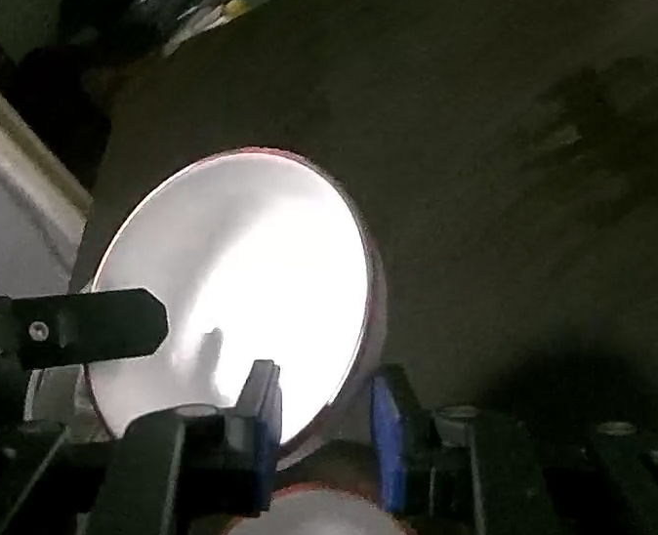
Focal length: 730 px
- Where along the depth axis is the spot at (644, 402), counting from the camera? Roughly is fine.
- 24cm
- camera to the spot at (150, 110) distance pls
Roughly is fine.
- 63cm
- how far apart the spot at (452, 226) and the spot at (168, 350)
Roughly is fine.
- 20cm
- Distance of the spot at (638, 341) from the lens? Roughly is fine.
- 26cm
